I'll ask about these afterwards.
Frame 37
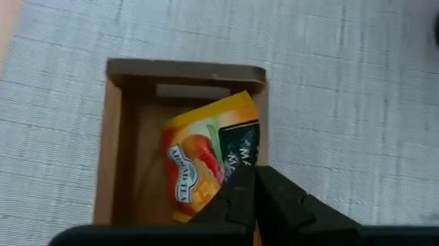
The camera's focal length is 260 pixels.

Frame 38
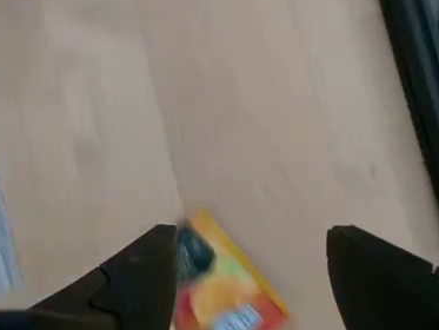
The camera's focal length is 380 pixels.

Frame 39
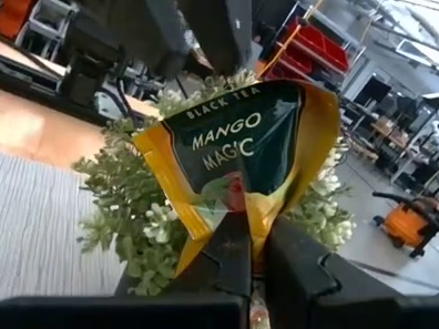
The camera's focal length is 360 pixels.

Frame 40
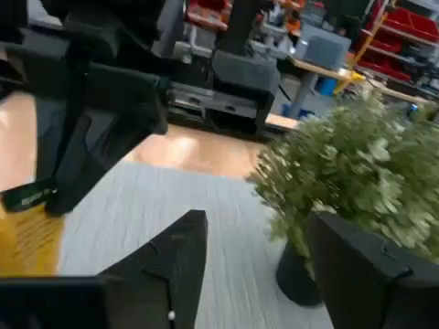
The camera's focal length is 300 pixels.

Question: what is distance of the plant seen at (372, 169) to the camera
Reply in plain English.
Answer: Estimated at 8.0 inches.

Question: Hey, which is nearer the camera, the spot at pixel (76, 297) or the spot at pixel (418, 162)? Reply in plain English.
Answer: The spot at pixel (76, 297) is nearer the lens.

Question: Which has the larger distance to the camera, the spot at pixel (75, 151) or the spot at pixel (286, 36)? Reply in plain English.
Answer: The spot at pixel (286, 36), it's more distant.

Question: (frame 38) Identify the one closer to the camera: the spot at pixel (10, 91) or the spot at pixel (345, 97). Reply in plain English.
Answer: I'd say the spot at pixel (10, 91).

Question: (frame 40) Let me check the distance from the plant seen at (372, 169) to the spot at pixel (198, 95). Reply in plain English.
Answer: They're about 5.2 inches apart.

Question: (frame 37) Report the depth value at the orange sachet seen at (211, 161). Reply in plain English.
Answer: I'd estimate 4.5 inches.

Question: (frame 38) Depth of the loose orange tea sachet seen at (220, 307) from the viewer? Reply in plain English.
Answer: I'd estimate 8.1 inches.

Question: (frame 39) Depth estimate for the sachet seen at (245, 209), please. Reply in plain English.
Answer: Close to 4.0 inches.

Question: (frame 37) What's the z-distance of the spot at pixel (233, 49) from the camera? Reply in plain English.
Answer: It's 7.2 inches away.

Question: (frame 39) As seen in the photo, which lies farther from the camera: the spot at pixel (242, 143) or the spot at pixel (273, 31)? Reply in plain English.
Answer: The spot at pixel (273, 31) is the more distant one.

